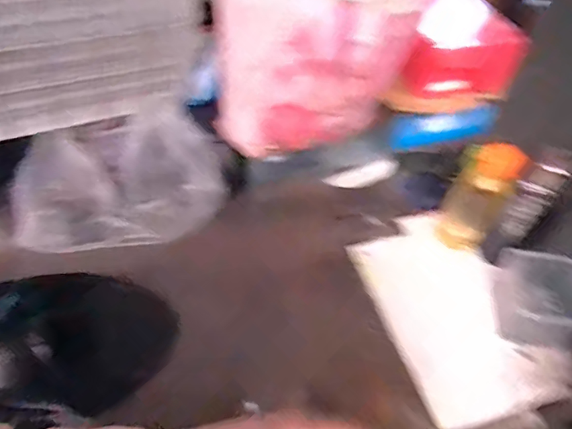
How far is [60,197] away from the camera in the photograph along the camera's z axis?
2.814ft

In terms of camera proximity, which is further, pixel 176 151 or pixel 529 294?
pixel 176 151

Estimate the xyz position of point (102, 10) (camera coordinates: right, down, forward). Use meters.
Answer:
(-0.318, -0.353, 0.811)

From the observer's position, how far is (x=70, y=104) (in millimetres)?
884

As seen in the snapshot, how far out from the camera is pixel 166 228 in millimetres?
863

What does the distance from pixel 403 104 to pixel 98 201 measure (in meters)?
0.60

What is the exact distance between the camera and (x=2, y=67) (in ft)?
2.50

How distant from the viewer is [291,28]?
73.2 cm

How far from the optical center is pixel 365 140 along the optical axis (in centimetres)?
94.8

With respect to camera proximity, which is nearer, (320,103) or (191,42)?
(320,103)

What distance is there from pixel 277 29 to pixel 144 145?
0.35m

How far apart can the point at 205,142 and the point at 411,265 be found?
43.9 cm

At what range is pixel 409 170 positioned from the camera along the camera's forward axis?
1555mm

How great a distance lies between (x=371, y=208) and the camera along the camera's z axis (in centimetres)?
89.8

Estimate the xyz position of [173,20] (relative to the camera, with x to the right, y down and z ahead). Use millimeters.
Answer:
(-208, -360, 873)

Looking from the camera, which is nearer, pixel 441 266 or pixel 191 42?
pixel 441 266

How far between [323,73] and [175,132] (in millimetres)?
312

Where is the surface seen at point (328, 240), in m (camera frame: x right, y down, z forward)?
(0.079, 0.048, 0.881)

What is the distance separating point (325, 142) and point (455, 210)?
10.37 inches

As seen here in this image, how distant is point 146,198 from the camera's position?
2.927 feet

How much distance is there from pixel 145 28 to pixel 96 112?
0.626 ft
